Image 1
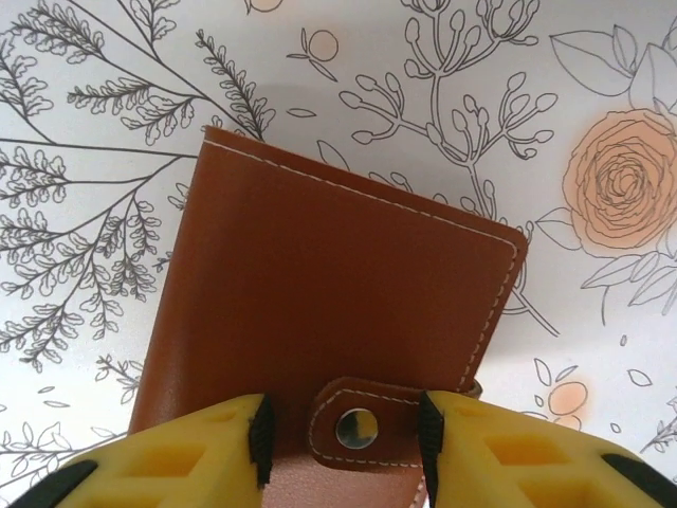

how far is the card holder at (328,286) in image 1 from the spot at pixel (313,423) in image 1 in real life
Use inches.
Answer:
1.1
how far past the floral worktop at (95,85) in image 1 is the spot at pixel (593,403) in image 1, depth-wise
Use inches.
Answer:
1.4
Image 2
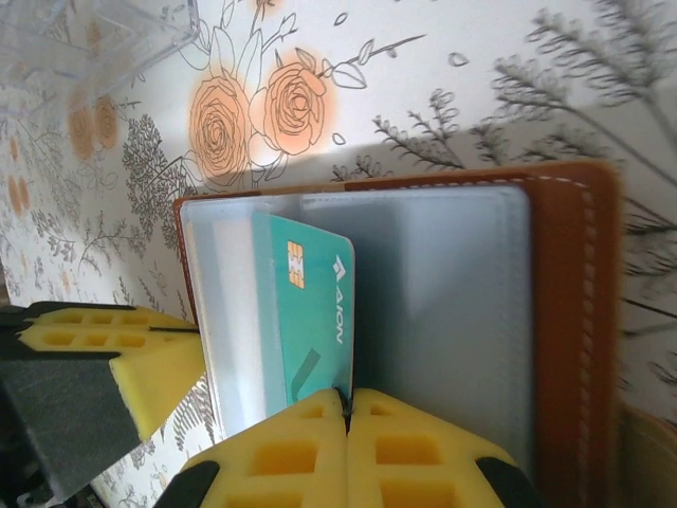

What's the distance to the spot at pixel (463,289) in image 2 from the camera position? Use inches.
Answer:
3.2
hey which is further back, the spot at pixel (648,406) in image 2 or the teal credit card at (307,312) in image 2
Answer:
teal credit card at (307,312) in image 2
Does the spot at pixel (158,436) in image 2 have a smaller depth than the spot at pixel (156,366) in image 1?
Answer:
No
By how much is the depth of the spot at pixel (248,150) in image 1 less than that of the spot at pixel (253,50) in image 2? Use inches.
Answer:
2.1
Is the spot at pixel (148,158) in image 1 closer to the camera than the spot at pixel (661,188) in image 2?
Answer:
No
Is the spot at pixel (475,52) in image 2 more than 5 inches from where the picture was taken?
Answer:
No
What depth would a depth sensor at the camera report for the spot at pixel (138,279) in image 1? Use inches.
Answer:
3.9
